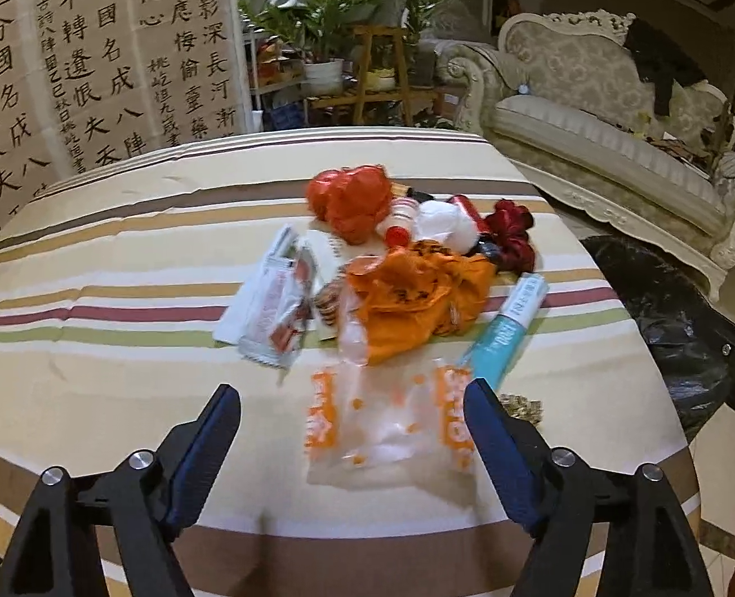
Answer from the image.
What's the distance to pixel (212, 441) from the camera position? The distance from the camera to pixel (212, 441) is 8.4 centimetres.
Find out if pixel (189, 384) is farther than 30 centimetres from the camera No
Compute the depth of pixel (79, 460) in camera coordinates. Measured from the camera, pixel (79, 460) is 11.7 centimetres away.
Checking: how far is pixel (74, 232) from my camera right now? From the viewpoint of this photo, pixel (74, 232) is 26.9 centimetres away.
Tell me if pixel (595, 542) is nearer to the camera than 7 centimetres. No
